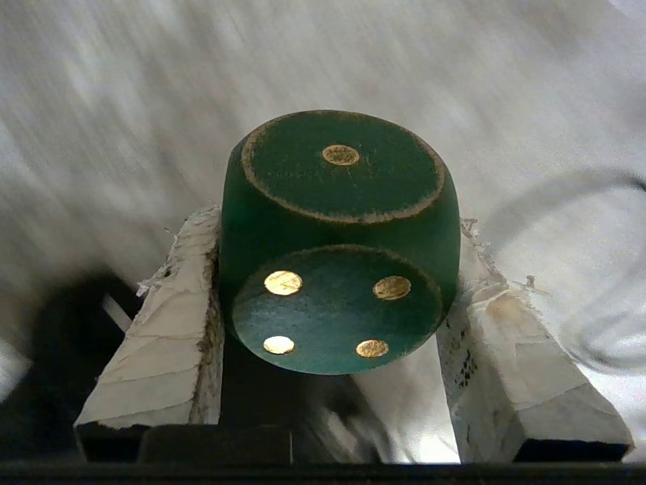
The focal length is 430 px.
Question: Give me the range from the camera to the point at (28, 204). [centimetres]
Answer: About 42.2 centimetres

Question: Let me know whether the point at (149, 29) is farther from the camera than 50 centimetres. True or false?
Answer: False

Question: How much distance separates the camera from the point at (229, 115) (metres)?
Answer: About 0.375 metres

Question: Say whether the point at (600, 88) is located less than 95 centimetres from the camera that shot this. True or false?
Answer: True

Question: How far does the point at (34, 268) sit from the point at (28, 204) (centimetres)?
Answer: About 9.4 centimetres

